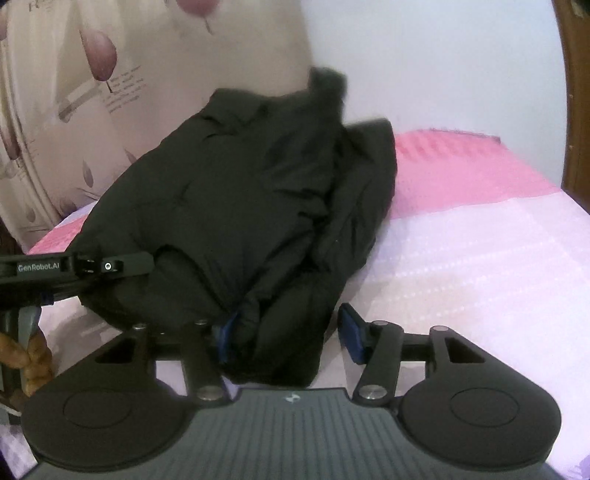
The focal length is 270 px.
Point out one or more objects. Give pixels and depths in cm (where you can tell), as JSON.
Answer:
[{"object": "bed cover", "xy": [460, 266], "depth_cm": 17.7}, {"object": "patterned curtain", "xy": [73, 110]}]

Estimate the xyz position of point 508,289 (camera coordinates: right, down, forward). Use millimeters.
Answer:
(145, 27, 146)

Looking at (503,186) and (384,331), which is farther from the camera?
(503,186)

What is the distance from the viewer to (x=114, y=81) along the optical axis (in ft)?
1.38

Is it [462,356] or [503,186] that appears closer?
[462,356]

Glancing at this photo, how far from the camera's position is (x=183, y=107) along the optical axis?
0.50 m

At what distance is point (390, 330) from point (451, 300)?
94mm

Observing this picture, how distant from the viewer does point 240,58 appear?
1.353ft

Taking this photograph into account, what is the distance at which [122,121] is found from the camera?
50.0cm

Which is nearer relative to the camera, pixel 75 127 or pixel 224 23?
pixel 224 23

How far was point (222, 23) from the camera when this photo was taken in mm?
360

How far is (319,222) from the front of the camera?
17.7 cm

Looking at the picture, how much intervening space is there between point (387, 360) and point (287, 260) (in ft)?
0.30

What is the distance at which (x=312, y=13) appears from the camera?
1.212 feet

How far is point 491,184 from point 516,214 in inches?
2.73

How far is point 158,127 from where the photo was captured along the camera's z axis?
52.7cm

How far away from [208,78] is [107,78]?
0.25m

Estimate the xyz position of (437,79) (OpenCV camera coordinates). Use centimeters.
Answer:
(27.4, -33.0, 40.7)
